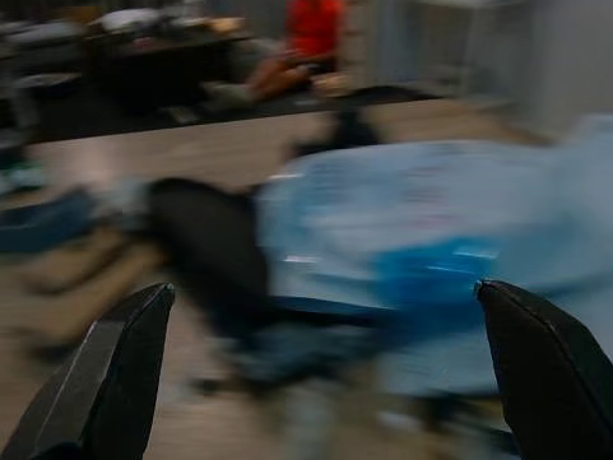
### how far is it point (x=69, y=264) to point (x=502, y=270)
(in centimetres) Digits only.
30.3

### Please determine how far apart point (x=51, y=232) and point (x=249, y=237) are. (in centimetres) Digits only.
16.8

### Between point (x=558, y=259) and point (x=51, y=232), which is at greater depth?
point (x=51, y=232)

### Is it more than 10cm from the camera to point (x=502, y=270)? True or false?
true

### How far into the scene is point (x=249, y=237), counting from the camera? (in centimetres) Digits only.
36.9

### which is nearer, point (x=547, y=427) or point (x=334, y=227)
point (x=547, y=427)

